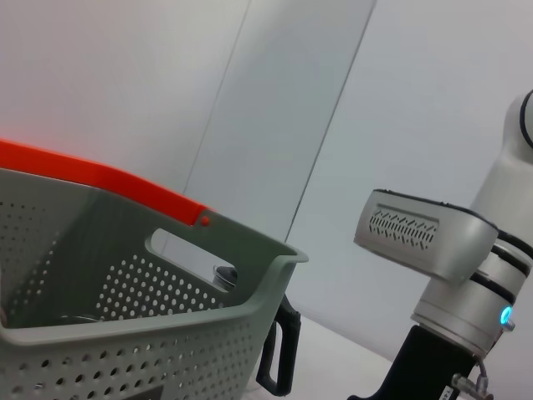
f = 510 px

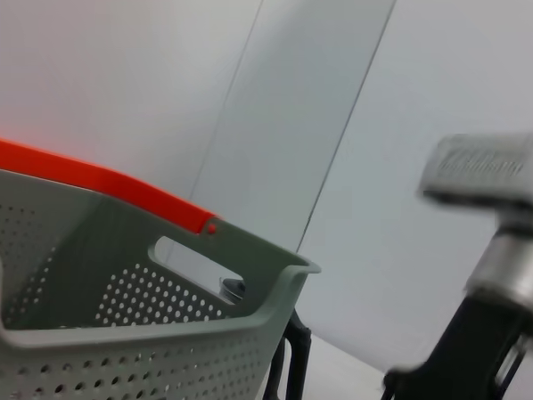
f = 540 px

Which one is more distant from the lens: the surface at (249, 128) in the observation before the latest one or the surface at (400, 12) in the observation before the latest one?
surface at (400, 12) in the observation before the latest one
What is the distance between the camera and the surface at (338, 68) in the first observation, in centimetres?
91.4
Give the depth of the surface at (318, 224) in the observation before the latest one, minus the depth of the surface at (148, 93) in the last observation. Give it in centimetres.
42.0
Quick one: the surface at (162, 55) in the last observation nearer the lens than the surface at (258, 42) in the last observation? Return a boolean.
true
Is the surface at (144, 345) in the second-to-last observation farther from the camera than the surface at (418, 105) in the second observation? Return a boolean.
false
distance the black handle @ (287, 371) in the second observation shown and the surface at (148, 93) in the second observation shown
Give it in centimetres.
33.9
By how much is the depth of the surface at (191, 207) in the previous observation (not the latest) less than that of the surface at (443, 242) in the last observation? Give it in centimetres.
40.6
